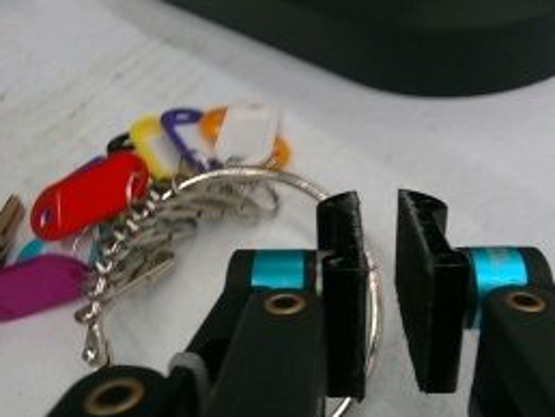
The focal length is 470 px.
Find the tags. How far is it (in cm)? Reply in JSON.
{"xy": [87, 194], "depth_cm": 15.2}
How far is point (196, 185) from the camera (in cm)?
16.1
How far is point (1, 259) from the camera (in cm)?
17.2
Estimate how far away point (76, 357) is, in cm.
14.9
